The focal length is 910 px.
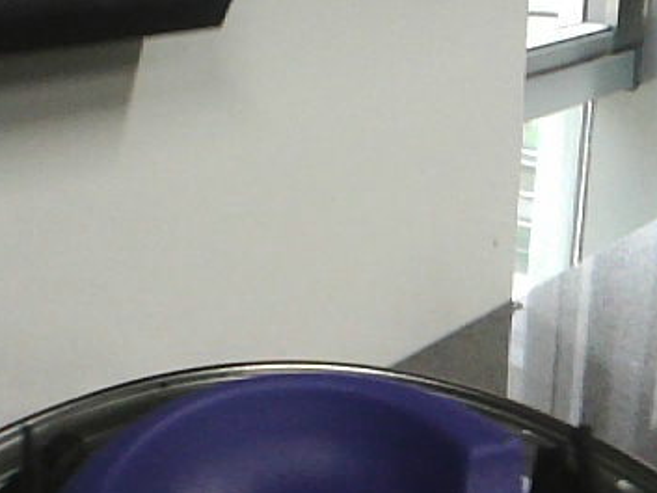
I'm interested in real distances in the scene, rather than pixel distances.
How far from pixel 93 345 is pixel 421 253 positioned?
29.9 centimetres

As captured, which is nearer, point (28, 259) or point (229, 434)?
point (229, 434)

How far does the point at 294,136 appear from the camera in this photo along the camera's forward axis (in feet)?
1.934

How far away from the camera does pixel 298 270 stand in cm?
62.5

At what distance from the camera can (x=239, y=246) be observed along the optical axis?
577 mm

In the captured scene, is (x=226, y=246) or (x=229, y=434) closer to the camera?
(x=229, y=434)

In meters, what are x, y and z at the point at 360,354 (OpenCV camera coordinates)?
(0.024, 0.083, 0.701)

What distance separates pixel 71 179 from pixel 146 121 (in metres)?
0.054

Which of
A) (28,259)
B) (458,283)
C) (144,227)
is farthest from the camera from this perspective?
(458,283)

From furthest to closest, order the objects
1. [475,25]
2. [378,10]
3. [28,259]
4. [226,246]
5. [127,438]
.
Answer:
[475,25] > [378,10] > [226,246] > [28,259] > [127,438]

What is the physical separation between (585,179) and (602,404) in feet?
3.826

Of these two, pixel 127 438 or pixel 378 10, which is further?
pixel 378 10

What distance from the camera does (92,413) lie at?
0.178 m

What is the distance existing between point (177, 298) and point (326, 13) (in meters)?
0.202

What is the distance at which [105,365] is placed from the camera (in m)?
0.523

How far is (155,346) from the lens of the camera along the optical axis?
1.797 feet

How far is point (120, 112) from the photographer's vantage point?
0.488m

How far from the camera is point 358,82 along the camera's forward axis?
24.42 inches

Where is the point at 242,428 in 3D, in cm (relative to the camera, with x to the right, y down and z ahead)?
(-1.1, 2.3, 11.4)

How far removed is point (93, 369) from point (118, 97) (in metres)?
0.154

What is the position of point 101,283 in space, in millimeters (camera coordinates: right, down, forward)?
(-126, 21, 506)

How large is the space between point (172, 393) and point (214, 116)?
371 mm

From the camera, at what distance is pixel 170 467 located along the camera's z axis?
0.108m
